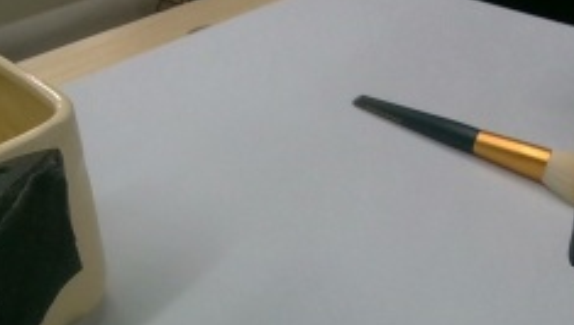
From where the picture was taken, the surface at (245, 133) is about 0.373 m away.
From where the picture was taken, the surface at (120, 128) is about 0.368 m away.
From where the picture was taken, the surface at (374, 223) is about 0.309 m away.
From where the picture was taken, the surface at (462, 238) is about 0.305 m away.
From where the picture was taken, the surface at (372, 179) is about 0.341 m away.
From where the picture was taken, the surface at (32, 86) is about 0.204 m away.
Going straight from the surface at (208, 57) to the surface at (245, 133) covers 0.120 m.
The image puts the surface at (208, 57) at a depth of 0.460 m.
